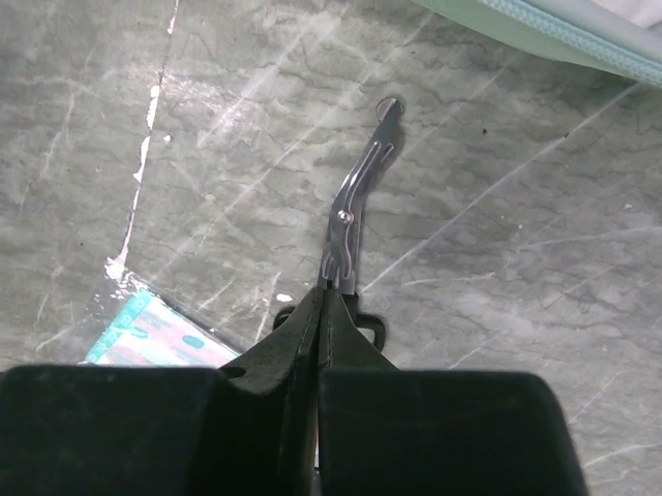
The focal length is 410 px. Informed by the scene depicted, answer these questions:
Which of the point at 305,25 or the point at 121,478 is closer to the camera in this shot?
the point at 121,478

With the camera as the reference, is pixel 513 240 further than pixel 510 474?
Yes

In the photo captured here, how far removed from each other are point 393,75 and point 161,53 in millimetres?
93

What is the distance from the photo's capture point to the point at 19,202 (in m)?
0.196

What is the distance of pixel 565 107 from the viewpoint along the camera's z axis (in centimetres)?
16.5

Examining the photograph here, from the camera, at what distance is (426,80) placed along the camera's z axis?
0.162 metres

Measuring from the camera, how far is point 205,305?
223 mm

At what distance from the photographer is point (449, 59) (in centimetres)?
15.8

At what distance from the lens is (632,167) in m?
0.176

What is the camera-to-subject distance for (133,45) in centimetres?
15.9

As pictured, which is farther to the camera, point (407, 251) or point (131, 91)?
point (407, 251)

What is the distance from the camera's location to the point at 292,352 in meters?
0.086

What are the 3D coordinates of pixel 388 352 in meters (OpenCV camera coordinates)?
(0.029, 0.062, 0.235)

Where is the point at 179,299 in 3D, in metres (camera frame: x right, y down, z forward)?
(-0.087, 0.029, 0.221)

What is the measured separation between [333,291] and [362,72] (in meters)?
0.089

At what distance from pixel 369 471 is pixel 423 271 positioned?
18.2 cm

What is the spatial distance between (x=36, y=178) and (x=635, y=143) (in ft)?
0.883
